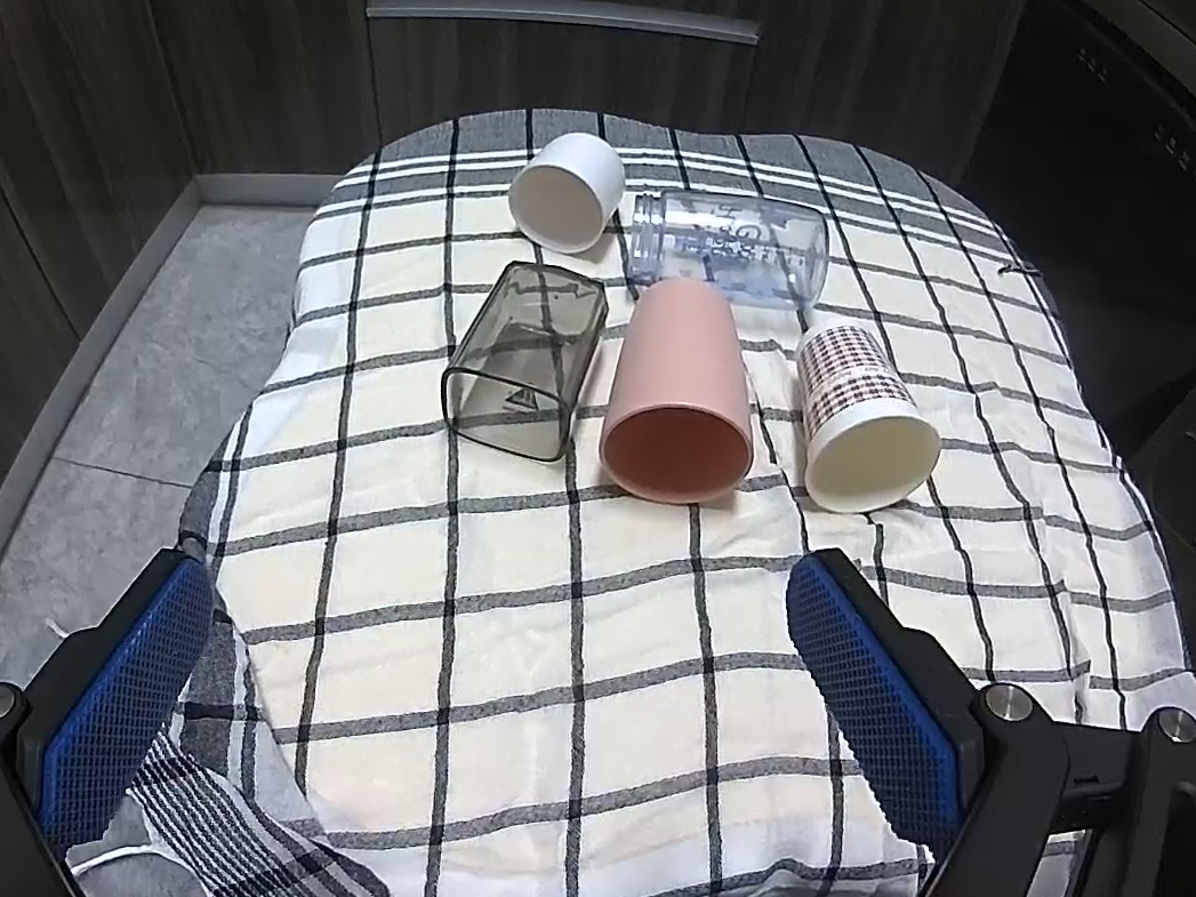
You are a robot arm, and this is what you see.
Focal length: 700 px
1. If the robot picked up the checked cloth at column 621, row 665 and set it down at the white cup at column 566, row 189, would the object move farther from the camera or closer to the camera?
farther
2. Is the white cup at column 566, row 189 too wide for a parallel gripper with a 20 cm stroke? Return a boolean.
False
3. In the picture, is the checked cloth at column 621, row 665 further left or further right than the patterned paper cup at column 856, row 414?
left
4. Quick one: in the image, is the patterned paper cup at column 856, row 414 right of the smoky square cup at column 526, row 359 or left of it?
right
5. To place the white cup at column 566, row 189 at the patterned paper cup at column 856, row 414, which direction across the image would it travel, left or right?
right
6. To get to the patterned paper cup at column 856, row 414, does the white cup at column 566, row 189 need to travel up or down in the frame?
down
7. In the image, should the pink cup at column 680, row 392 move up or down to reach the checked cloth at column 621, row 665?
down
